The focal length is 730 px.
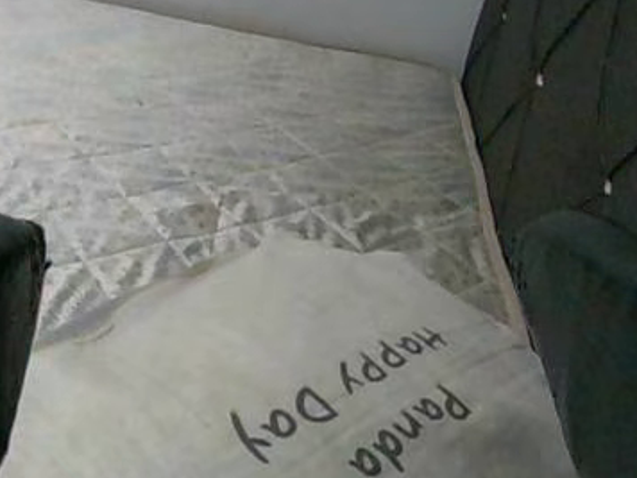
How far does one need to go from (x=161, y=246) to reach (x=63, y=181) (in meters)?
0.155

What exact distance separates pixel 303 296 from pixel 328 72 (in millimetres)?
761

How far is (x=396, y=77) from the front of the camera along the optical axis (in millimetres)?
1207

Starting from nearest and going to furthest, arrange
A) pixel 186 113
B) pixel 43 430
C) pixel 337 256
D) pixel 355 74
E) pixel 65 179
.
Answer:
pixel 43 430, pixel 337 256, pixel 65 179, pixel 186 113, pixel 355 74

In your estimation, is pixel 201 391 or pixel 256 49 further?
pixel 256 49

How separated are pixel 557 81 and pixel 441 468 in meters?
0.532

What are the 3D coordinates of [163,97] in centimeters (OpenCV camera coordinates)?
(-21.8, -19.9, 100.4)

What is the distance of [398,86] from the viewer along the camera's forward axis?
1.181 metres

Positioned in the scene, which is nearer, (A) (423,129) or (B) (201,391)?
(B) (201,391)

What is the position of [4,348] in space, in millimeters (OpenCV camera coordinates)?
(-37, 13, 83)

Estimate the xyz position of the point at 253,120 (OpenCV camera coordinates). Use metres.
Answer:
(-0.091, -0.163, 0.999)

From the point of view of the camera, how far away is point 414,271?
20.93 inches

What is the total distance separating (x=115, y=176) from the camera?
822mm

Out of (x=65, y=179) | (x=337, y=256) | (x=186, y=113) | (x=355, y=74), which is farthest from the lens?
(x=355, y=74)

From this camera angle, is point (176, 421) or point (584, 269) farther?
point (176, 421)

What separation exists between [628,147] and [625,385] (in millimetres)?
567

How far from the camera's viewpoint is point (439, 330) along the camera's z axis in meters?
0.466

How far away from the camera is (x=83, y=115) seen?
3.027 feet

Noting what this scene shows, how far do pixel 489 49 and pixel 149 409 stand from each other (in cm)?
89.9

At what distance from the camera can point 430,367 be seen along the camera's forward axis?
17.12 inches

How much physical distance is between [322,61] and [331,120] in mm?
214

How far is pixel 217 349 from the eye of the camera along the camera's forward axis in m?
0.415

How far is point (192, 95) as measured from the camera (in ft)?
3.364
